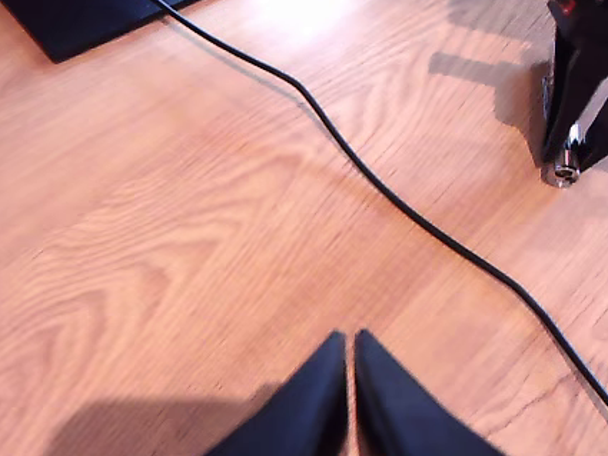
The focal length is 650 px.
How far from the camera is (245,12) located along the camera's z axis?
0.44m

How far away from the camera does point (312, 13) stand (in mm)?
441

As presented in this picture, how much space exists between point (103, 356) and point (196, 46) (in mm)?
212

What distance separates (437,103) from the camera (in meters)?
0.40

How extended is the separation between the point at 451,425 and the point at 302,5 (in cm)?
39.9

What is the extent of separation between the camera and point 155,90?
39.7cm

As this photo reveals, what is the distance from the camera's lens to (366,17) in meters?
0.44

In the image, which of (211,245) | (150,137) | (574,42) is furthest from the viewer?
(150,137)

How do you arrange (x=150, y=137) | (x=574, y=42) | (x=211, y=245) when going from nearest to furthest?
(x=574, y=42) < (x=211, y=245) < (x=150, y=137)

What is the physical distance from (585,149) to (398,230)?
115 millimetres

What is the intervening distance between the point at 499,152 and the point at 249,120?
5.90 inches

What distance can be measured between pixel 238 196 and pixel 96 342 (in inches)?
4.10

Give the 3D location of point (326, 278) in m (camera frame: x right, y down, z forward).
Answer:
(0.012, 0.026, 0.329)

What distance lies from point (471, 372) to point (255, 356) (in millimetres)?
102

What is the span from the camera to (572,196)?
360mm

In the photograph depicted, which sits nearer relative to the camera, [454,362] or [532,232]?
[454,362]

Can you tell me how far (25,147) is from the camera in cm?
37.0

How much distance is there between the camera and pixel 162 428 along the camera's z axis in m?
0.29

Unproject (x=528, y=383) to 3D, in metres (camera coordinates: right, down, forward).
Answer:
(0.105, 0.073, 0.301)

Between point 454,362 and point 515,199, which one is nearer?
point 454,362

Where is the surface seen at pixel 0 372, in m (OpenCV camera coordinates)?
(-0.135, 0.065, 0.299)

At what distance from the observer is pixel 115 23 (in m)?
0.42

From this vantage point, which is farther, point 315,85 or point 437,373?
point 315,85
